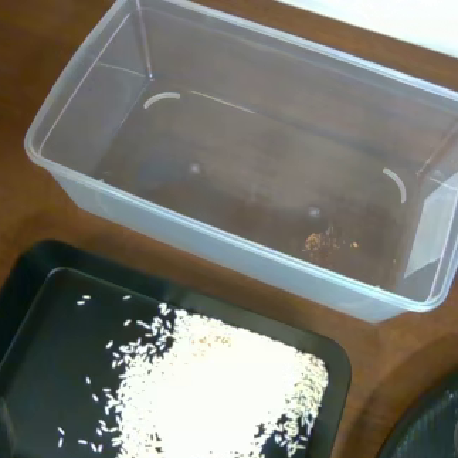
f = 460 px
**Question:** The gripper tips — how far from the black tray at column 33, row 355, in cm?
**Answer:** 32.3

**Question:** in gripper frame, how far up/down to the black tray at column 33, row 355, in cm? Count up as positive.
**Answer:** -16.3

